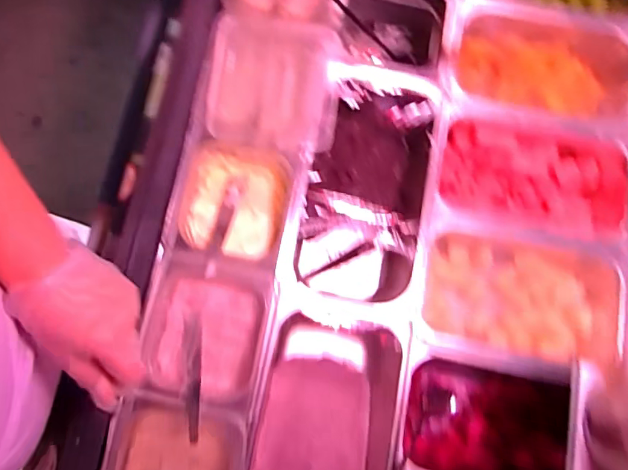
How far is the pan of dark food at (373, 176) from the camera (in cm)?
67.8
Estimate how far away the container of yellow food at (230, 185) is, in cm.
66.9
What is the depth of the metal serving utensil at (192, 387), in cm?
59.9
